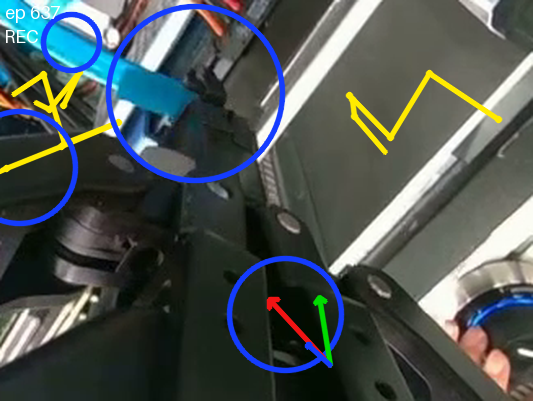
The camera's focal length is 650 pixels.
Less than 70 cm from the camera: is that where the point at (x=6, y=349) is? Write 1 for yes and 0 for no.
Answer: 1
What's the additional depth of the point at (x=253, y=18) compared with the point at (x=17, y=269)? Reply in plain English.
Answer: The point at (x=253, y=18) sits 6 cm further back.
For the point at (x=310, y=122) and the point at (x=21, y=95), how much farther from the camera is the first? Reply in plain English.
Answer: 7 cm.
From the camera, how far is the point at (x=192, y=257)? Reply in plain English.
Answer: 9 cm.
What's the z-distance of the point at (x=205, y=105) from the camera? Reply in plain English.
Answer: About 15 cm.
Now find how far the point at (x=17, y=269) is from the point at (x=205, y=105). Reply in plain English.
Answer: It comes to 7 cm.
